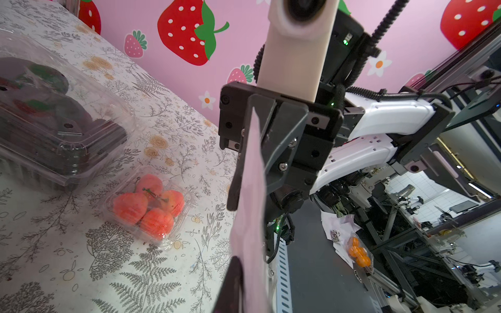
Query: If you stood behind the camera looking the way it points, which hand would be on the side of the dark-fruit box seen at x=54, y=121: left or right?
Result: left
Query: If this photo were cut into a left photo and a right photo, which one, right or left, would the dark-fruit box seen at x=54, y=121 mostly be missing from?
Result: right
